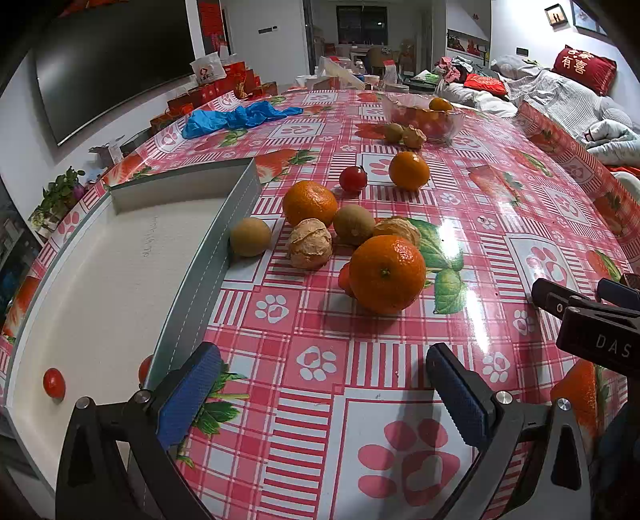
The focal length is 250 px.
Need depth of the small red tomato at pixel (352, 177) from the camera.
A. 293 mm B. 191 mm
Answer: B. 191 mm
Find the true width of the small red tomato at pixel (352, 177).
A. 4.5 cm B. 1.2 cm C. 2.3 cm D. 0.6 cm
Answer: C. 2.3 cm
